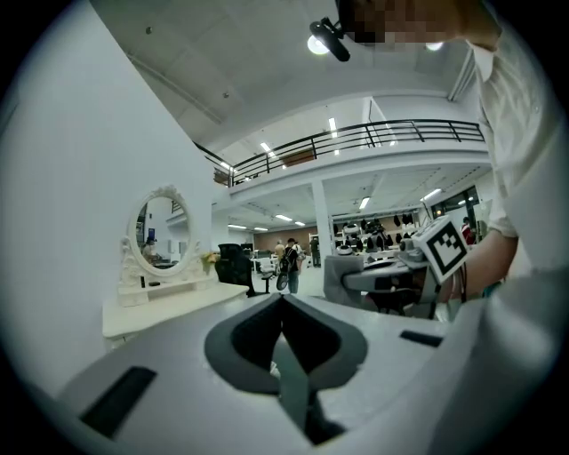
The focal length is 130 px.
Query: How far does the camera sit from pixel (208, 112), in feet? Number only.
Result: 11.3
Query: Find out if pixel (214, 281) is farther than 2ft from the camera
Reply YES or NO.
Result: YES.
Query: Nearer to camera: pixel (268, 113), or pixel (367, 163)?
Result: pixel (367, 163)
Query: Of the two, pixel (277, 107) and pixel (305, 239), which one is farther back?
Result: pixel (305, 239)
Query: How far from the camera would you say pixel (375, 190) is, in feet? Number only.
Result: 11.2
